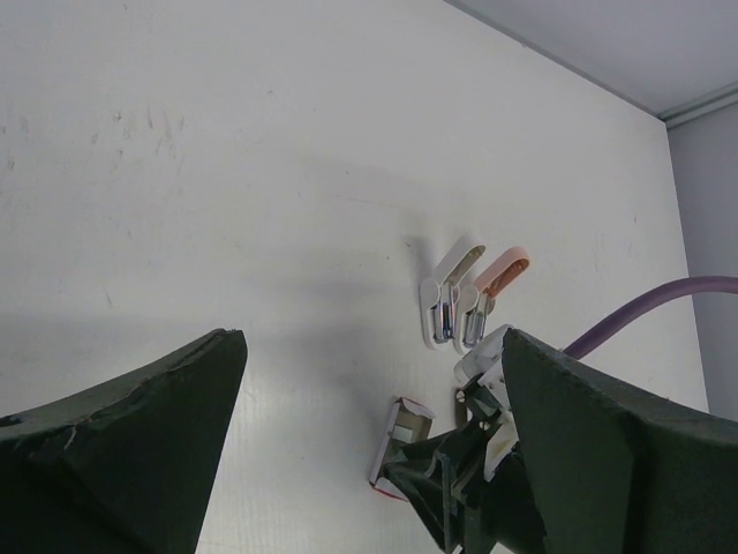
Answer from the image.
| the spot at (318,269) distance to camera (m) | 0.365 |
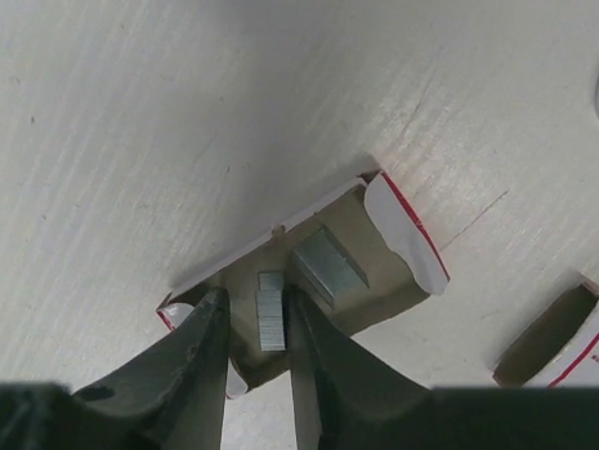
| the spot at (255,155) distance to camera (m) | 0.137 |
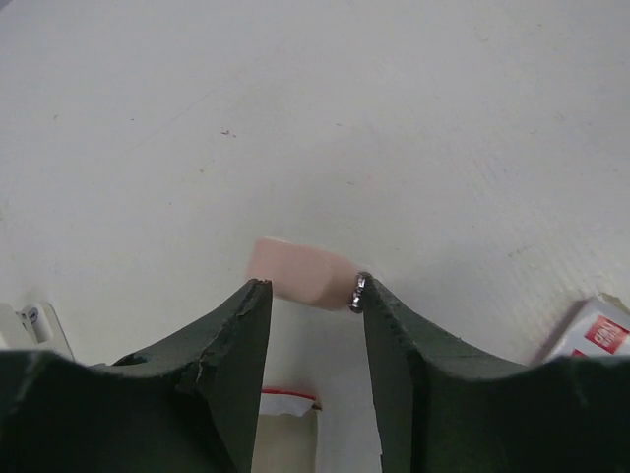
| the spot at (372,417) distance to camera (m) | 0.171 |
